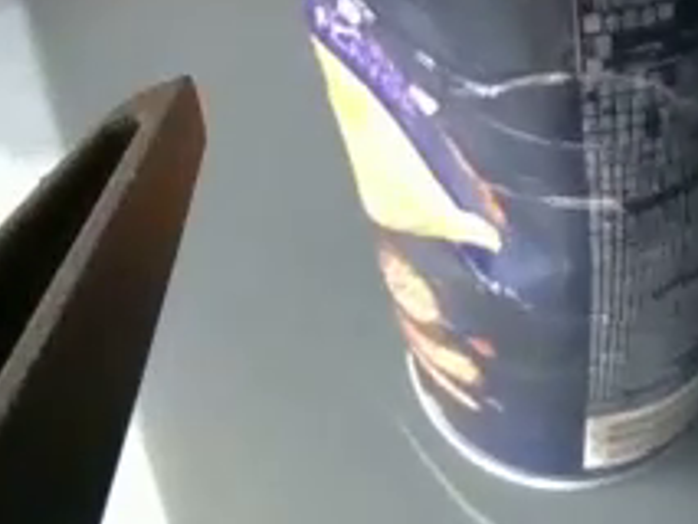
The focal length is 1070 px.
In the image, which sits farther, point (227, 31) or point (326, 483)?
point (227, 31)

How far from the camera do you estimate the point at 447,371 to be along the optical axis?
0.189 m

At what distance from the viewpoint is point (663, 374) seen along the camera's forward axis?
0.550 ft

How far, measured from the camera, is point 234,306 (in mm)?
262

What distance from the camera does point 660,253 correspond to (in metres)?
0.128

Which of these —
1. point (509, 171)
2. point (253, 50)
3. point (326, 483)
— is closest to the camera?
point (509, 171)

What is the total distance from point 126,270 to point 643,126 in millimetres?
51

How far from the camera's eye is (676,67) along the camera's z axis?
0.096 metres

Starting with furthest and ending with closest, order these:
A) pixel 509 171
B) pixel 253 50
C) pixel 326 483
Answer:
pixel 253 50 → pixel 326 483 → pixel 509 171

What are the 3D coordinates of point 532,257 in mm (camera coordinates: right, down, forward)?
(22, -1, 129)

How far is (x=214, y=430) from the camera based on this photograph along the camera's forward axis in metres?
0.250

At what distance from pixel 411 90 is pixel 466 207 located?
23mm

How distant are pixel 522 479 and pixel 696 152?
133 mm

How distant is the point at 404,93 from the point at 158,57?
20.5cm

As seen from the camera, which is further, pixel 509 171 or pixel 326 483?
pixel 326 483

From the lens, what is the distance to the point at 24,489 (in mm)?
88

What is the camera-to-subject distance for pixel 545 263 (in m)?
0.130

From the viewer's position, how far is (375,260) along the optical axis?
25.9 cm

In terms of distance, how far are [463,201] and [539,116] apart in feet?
0.073

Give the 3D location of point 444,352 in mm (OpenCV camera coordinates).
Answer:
(16, 15, 180)

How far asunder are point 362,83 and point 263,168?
16.8 centimetres

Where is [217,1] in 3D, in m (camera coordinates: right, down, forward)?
(-0.035, -0.073, 0.305)
